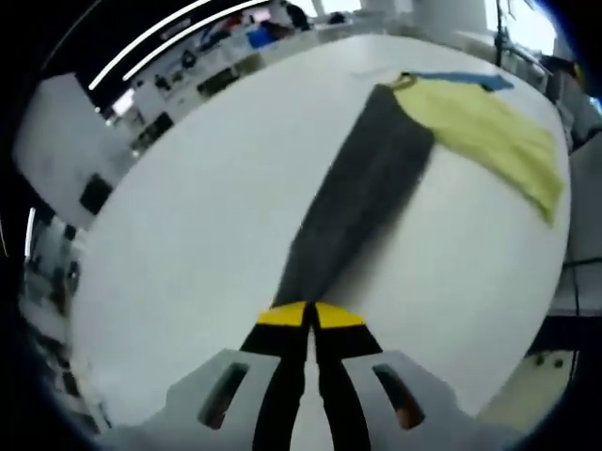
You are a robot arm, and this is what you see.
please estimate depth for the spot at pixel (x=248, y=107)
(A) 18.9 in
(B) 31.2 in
(A)
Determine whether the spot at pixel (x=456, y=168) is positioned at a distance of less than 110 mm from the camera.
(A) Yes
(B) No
(B)
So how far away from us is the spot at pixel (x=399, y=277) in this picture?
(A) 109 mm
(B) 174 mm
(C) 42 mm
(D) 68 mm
(B)
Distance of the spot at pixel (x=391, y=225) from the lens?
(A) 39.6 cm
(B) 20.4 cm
(B)
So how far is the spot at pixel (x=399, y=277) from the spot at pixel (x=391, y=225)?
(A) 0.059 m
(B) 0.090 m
(A)
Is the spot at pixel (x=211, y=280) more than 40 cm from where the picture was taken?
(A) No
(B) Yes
(A)
